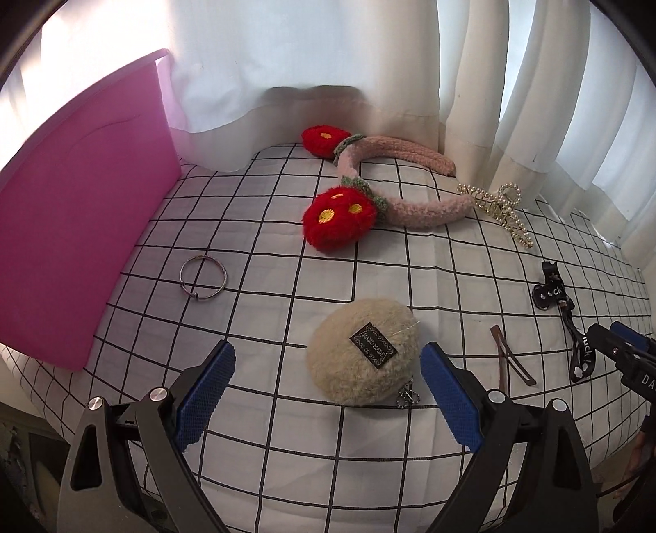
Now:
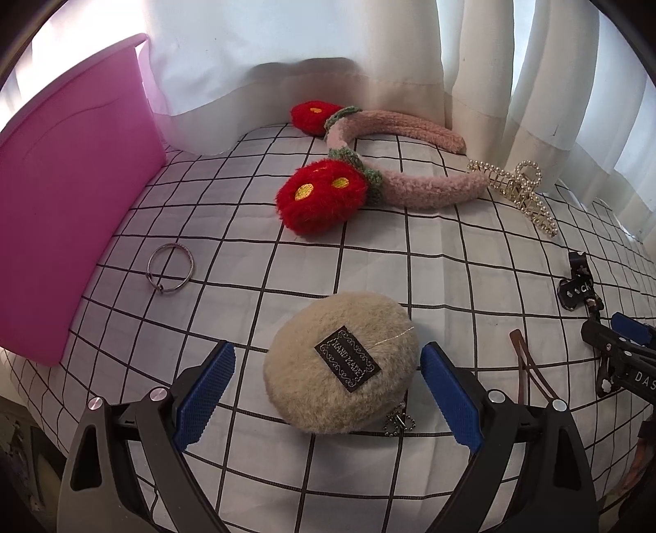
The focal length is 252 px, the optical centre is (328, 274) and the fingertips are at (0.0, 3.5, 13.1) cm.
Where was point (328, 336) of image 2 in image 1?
[359, 329]
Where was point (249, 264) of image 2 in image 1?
[278, 275]
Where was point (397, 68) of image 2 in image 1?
[399, 101]
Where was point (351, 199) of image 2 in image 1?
[365, 223]
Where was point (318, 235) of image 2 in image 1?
[336, 251]
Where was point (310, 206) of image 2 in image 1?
[332, 228]
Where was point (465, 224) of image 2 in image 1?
[454, 241]
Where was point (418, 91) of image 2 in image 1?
[417, 121]
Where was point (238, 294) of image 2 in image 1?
[271, 300]
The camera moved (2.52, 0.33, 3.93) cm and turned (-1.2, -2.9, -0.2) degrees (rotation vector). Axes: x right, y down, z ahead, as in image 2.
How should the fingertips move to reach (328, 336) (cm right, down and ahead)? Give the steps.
In image 1: (359, 329)
Lens distortion: small
With the camera's turn undone = (359, 329) rotated by (1.2, 2.9, 0.2) degrees = (372, 324)
Parallax in x = 372 − 328 = 44 px
Pixels from centre = 372 − 328 = 44 px
Depth = (focal length × move right − pixels from centre × move ahead) ÷ parallax = (252 × 2.52 − 44 × 3.93) ÷ 44 = (635.04 − 172.92) ÷ 44 = 462.12 ÷ 44 = 10.5 cm
Right of the camera = (x − centre x) × depth ÷ focal length = (328 − 328) × 10.5 ÷ 252 = 0.0 cm
Down from the camera = (y − centre y) × depth ÷ focal length = (336 − 274) × 10.5 ÷ 252 = 2.6 cm
Offset = (right, down, depth) − fingertips = (0.0, 2.6, 10.5) − (0.0, 3.5, 13.1) = (0.0, -0.9, -2.6) cm
Between the fingers? maybe
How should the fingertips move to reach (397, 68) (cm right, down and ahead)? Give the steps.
In image 1: (399, 101)
Lens distortion: too large to triangulate
Depth by eye ≈ 18.2 cm
Right of the camera ≈ 6.8 cm
Down from the camera ≈ -20.5 cm
Offset = (right, down, depth) − fingertips = (6.8, -20.5, 18.2) − (0.0, 3.5, 13.1) = (6.8, -24.0, 5.1) cm
Between the fingers? no
